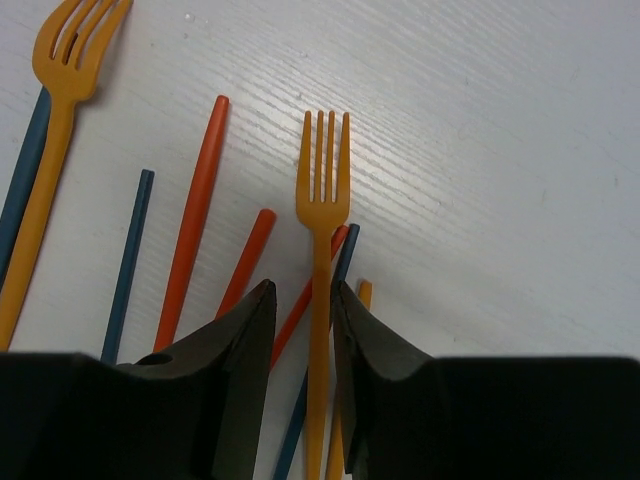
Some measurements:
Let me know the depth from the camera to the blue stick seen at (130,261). about 16.6 centimeters
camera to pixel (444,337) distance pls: about 18.1 centimeters
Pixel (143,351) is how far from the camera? about 17.4 centimeters
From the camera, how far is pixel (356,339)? about 8.9 centimeters
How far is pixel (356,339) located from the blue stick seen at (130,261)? about 11.9 centimeters
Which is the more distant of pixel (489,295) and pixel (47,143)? pixel (489,295)
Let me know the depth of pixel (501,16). about 16.0 centimeters
